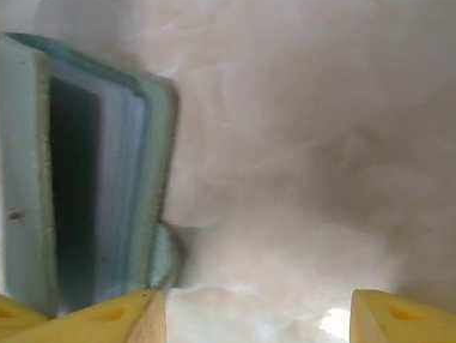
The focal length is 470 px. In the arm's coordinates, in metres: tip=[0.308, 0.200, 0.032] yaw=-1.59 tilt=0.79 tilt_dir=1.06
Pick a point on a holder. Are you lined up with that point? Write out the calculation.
Holder: at (76, 167)
Going straight down, the gripper lands at: (320, 278)
Gap right in the picture ≈ -0.086 m
Gap up in the picture ≈ 0.018 m
Picture right, in the arm's axes = (cos(yaw), sin(yaw)) = (cos(-1.59), sin(-1.59)) = (-0.019, -1.000)
Picture up, in the arm's axes = (-sin(yaw), cos(yaw)) = (1.000, -0.019)
Move = gap right × picture right + gap up × picture up = -0.086 × (-0.019, -1.000) + 0.018 × (1.000, -0.019) = (0.020, 0.086) m
Target = tip + move = (0.308, 0.200) + (0.020, 0.086) = (0.328, 0.286) m
Distance to move = √(0.020² + 0.086²) = 0.088 m
Lined up (within 0.02 m)? 0.088 ≥ 0.02, so no
